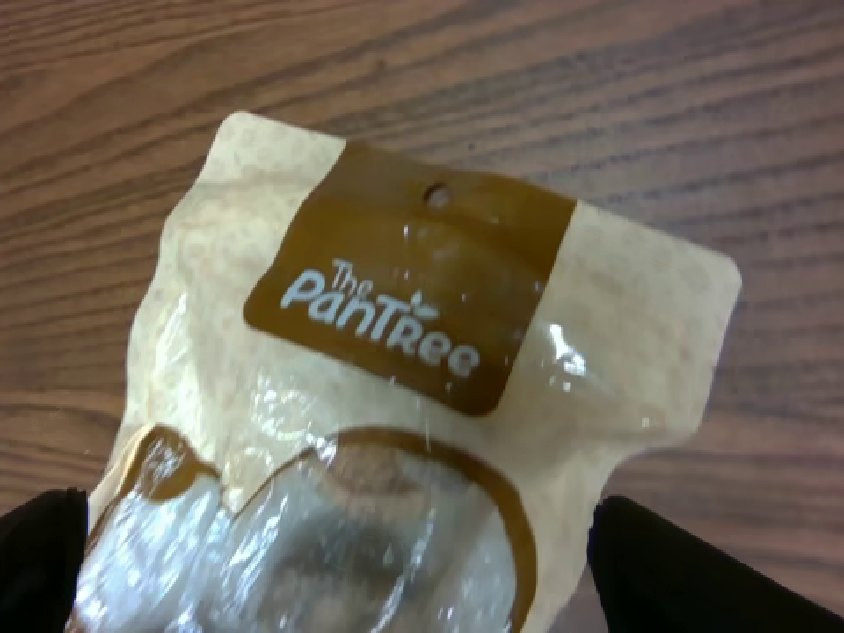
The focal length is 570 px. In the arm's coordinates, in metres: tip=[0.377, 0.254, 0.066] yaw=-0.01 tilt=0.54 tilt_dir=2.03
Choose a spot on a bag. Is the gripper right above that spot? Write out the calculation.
Bag: at (382, 334)
Going straight down, the gripper lands at: (391, 467)
Error right in the image ≈ -0.002 m
Error up in the image ≈ 0.032 m
Image right, in the arm's axes = (cos(yaw), sin(yaw)) = (cos(-0.01), sin(-0.01)) = (1.000, -0.010)
Image up, in the arm's axes = (-sin(yaw), cos(yaw)) = (0.010, 1.000)
Move = error right * image right + error up * image up = -0.002 * (1.000, -0.010) + 0.032 * (0.010, 1.000) = (-0.002, 0.032) m
New position = tip + move = (0.377, 0.254) + (-0.002, 0.032) = (0.375, 0.286) m
Distance to move = sqrt((-0.002)^2 + 0.032^2) = 0.032 m
Lined up (within 0.02 m)? 0.032 >= 0.02, so no
